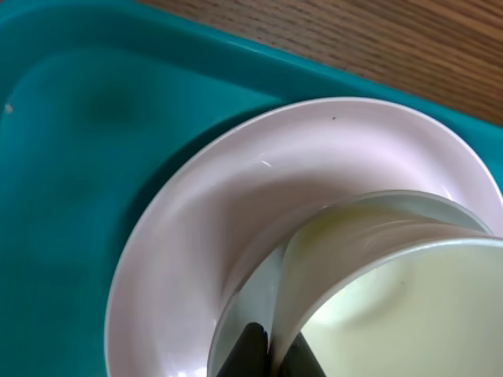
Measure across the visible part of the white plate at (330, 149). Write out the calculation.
Real size ≈ 15.9 cm
Edges: (105, 327), (458, 136)
Size in pixels = √((458 − 105)² + (327 − 136)²) = 401 px
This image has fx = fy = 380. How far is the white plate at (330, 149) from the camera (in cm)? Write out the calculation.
Distance = focal length × real size ÷ size in pixels = 380 × 15.9 ÷ 401 = 15.1 cm
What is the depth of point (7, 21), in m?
0.114
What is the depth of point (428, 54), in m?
0.174
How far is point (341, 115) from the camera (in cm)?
14.7
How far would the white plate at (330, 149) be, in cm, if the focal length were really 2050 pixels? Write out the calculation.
Distance = focal length × real size ÷ size in pixels = 2050 × 15.9 ÷ 401 = 81.3 cm
